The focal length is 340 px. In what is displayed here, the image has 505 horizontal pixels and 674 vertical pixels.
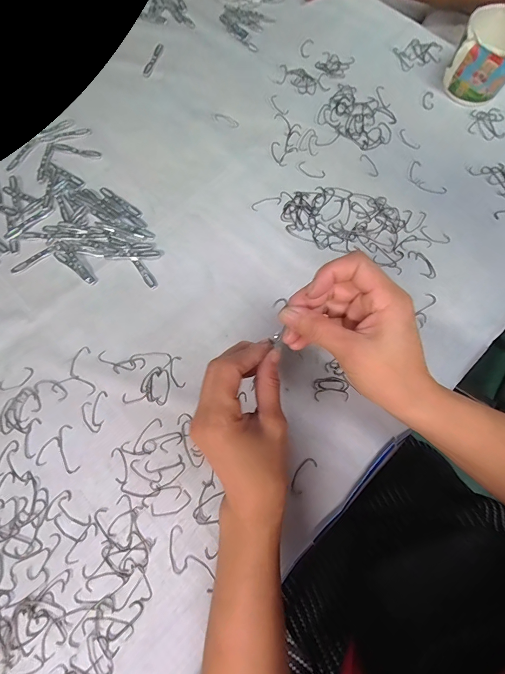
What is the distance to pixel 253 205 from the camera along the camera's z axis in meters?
0.446

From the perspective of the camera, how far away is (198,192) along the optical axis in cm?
45.3

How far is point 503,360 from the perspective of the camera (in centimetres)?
125.5

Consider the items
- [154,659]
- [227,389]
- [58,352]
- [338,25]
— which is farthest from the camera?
[338,25]

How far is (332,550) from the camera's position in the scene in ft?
1.430

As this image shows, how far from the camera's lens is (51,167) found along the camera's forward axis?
466 mm

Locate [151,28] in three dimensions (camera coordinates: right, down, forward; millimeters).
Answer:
(-162, -496, 544)

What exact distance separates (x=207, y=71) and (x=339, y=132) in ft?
0.734

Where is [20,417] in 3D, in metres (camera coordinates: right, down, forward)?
(-0.254, 0.088, 0.370)

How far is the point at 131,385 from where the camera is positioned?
37.7 centimetres

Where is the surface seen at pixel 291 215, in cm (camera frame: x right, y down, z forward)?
(5.0, -15.9, 44.0)

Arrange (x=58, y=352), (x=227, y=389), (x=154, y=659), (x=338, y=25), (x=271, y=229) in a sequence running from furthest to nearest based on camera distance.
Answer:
(x=338, y=25), (x=271, y=229), (x=58, y=352), (x=154, y=659), (x=227, y=389)

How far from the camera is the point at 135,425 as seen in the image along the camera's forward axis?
1.198 ft

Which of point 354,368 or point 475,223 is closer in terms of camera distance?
point 354,368

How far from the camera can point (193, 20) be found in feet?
1.814

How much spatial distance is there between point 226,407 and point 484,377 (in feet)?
4.403

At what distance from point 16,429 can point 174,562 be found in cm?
21.9

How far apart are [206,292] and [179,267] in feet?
0.159

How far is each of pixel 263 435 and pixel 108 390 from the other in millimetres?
226

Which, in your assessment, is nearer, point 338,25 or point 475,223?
point 475,223

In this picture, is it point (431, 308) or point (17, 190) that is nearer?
point (431, 308)

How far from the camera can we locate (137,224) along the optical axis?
1.438ft

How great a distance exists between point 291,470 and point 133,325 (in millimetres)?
241
